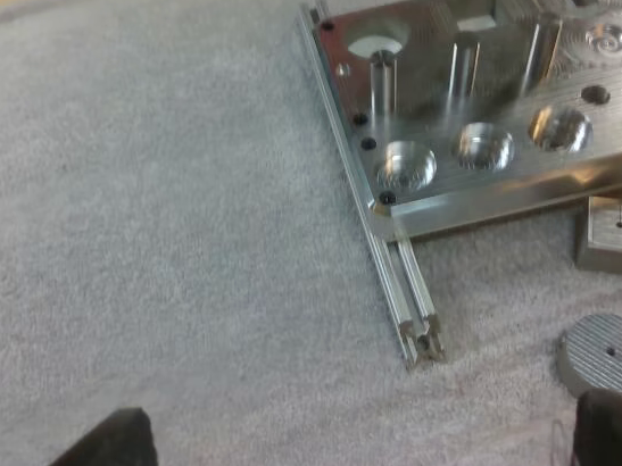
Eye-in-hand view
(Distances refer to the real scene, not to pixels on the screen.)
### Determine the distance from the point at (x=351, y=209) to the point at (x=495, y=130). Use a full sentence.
The 3D distance between the point at (x=351, y=209) and the point at (x=495, y=130) comes to 4.5 inches.

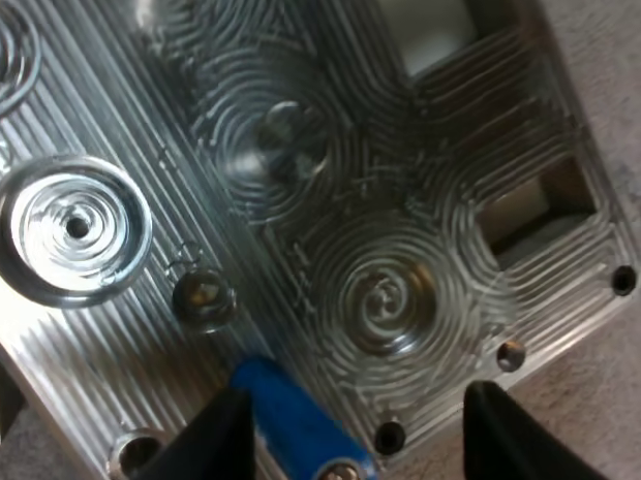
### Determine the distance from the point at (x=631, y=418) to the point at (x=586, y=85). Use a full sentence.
The 3D distance between the point at (x=631, y=418) and the point at (x=586, y=85) comes to 6.0 inches.

